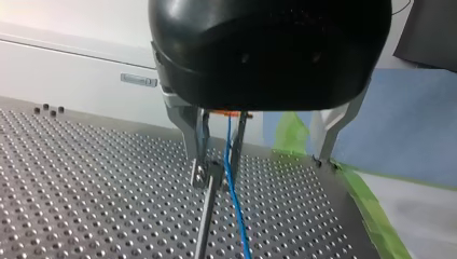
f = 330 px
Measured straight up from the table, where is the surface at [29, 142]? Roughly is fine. 0 mm
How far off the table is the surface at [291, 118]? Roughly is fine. 64 mm
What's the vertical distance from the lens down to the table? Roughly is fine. 221 mm
